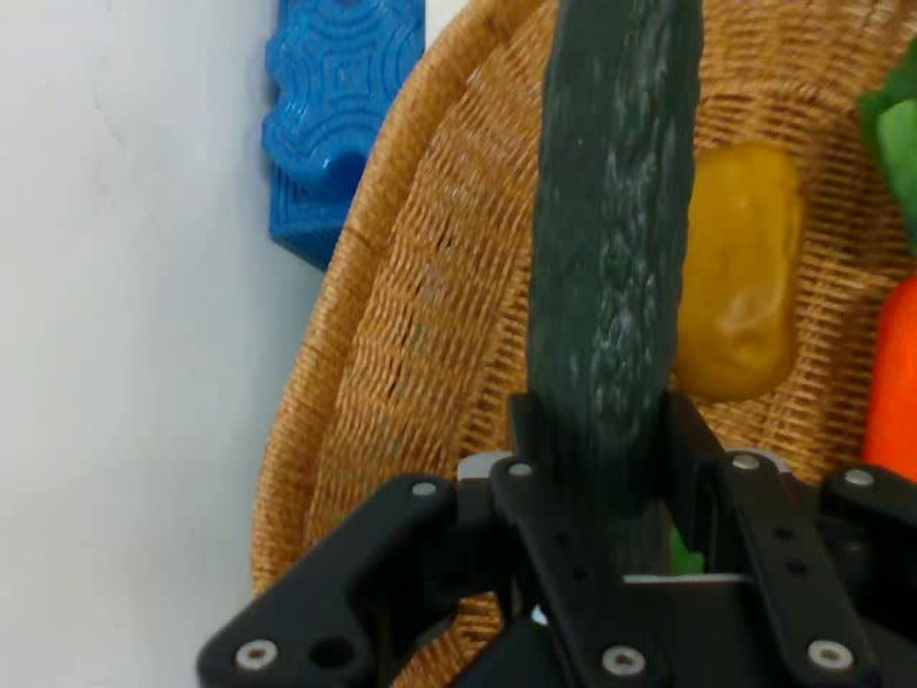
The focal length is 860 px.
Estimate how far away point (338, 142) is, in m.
0.540
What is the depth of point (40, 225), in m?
0.426
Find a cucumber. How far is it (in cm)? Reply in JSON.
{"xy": [616, 258], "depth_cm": 17.1}
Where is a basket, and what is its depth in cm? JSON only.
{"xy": [417, 360], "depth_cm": 37.0}
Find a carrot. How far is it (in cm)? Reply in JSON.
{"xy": [896, 379], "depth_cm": 29.4}
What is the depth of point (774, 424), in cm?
33.8
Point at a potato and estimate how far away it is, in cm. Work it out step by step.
Location: (738, 274)
Endpoints: (732, 401), (752, 143)
Size in pixels = sqrt((752 - 732)^2 + (401 - 143)^2) = 259 px
Physical size ≈ 9.4 cm
Distance from the camera = focal length * physical size / size in pixels = 860 * 9.4 / 259 = 31.2 cm
